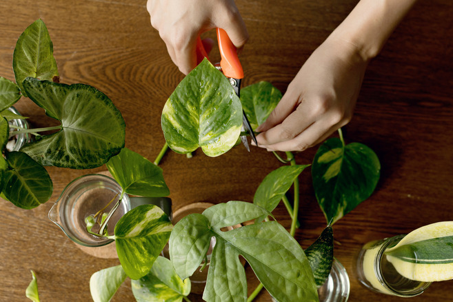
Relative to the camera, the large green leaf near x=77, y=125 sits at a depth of 42 centimeters.
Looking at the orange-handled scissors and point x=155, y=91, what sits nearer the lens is the orange-handled scissors.
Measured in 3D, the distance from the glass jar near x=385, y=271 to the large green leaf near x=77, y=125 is 45 centimeters.
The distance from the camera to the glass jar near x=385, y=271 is 61 centimeters.
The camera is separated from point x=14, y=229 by 64 centimeters.
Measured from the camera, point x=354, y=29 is 58 centimeters away.
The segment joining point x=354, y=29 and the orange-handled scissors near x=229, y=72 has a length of 19 centimeters.
